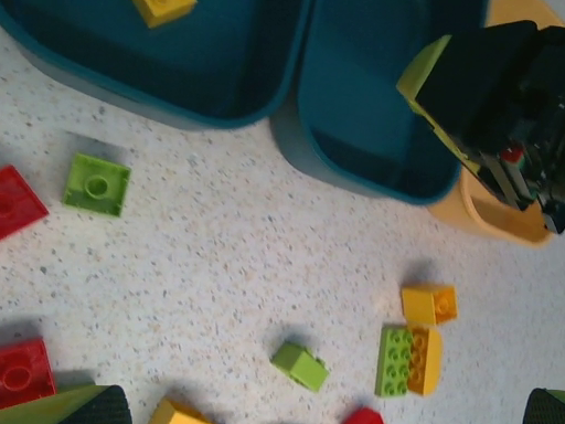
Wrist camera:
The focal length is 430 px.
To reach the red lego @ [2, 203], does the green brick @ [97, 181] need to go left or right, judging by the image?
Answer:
Left
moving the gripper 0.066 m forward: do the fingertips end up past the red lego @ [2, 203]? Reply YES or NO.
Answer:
NO
